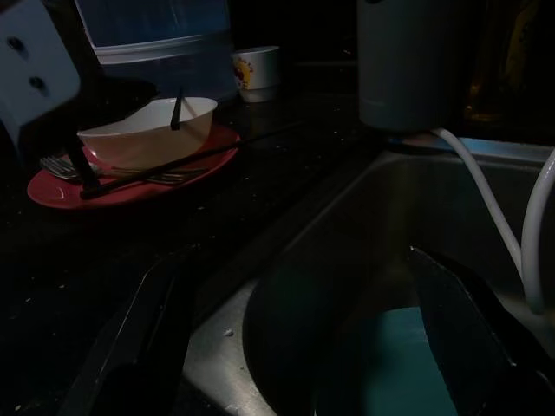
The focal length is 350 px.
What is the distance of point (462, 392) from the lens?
0.253ft

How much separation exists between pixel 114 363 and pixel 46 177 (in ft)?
1.233

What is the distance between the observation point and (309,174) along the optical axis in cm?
34.5

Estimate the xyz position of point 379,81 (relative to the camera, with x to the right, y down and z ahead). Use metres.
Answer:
(0.118, -0.140, 0.403)

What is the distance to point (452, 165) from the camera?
41.4 cm

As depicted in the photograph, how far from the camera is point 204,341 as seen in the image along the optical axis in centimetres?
22.5

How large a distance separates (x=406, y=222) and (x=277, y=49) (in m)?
0.363

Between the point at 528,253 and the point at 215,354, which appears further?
the point at 528,253

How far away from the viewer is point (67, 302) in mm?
209

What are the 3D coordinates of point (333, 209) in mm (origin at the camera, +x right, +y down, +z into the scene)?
(57, 7, 359)

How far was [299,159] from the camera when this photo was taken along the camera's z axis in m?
0.379

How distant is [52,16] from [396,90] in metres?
0.336

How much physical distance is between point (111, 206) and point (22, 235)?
7.6cm

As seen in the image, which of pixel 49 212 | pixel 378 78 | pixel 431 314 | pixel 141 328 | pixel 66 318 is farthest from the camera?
pixel 378 78

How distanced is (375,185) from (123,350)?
0.383 metres

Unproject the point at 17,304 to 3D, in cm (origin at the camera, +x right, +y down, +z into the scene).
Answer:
(-15.8, 6.2, 21.0)

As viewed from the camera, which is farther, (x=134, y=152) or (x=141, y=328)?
(x=134, y=152)

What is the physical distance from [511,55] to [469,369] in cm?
41.8

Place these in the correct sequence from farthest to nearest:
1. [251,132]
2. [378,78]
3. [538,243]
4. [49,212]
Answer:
[251,132] > [378,78] > [49,212] > [538,243]

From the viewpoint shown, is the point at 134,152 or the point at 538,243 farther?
the point at 134,152

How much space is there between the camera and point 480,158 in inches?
15.88

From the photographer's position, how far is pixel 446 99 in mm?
398

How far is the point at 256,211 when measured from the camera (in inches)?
11.45
